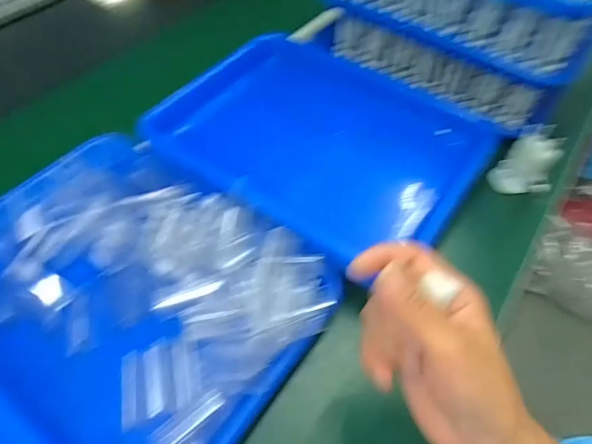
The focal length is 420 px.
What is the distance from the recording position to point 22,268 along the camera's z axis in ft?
1.260

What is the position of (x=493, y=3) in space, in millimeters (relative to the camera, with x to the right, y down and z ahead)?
(213, -236, 456)

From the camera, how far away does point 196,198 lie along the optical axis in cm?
40.4

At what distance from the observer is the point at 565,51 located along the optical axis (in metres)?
0.445

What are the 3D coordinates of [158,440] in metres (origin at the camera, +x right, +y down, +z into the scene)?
(-0.100, 0.159, 0.307)

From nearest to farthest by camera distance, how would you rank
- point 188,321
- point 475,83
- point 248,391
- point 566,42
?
point 248,391 → point 188,321 → point 566,42 → point 475,83

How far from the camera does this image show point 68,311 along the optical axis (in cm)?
36.7

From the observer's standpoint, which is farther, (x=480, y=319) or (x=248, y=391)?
(x=248, y=391)

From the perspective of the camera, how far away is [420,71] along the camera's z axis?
55.4 cm

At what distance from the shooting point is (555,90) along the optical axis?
1117mm

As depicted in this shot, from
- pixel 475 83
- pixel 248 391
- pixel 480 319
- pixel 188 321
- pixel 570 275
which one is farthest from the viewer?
pixel 570 275

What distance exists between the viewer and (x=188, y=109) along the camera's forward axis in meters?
0.481

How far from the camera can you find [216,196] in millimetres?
404

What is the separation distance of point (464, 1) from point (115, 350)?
505 millimetres

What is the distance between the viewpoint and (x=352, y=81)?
1.758ft

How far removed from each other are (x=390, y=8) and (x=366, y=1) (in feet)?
0.110

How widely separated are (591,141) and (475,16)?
78.4 cm

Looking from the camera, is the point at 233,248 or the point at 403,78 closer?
the point at 233,248

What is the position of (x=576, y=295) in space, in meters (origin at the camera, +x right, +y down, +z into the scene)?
(0.817, 0.215, 1.226)

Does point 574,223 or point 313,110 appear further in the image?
point 574,223

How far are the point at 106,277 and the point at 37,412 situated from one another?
11.5cm

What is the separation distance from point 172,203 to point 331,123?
0.218 metres

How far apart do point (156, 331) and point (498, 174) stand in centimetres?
39.8
